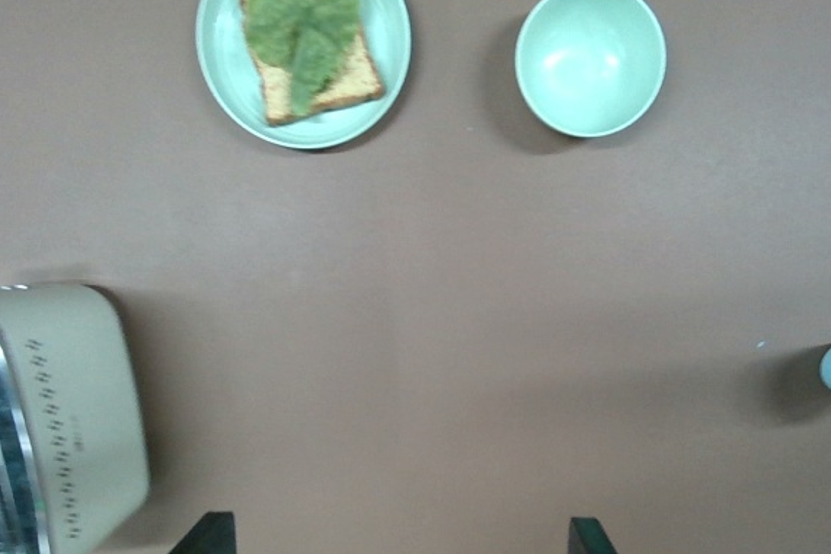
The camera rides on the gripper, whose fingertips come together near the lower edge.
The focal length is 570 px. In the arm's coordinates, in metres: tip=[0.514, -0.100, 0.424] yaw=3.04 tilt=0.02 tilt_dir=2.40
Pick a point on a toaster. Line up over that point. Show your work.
Toaster: pixel (57, 463)
Where the gripper would land: (421, 352)
Offset right in the picture ≈ -0.289 m
Offset up in the picture ≈ -0.062 m
Picture right, in the arm's axes = (cos(yaw), sin(yaw)) = (cos(3.04), sin(3.04)) = (-0.995, 0.101)
Picture up, in the arm's axes = (-sin(yaw), cos(yaw)) = (-0.101, -0.995)
Move = offset right × picture right + offset up × picture up = -0.289 × (-0.995, 0.101) + (-0.062) × (-0.101, -0.995) = (0.294, 0.033) m
New position = tip + move = (0.514, -0.100) + (0.294, 0.033) = (0.808, -0.067) m
Length of the move = √(0.294² + 0.033²) = 0.296 m
Lined up before moving (within 0.02 m)? 0.296 ≥ 0.02, so no
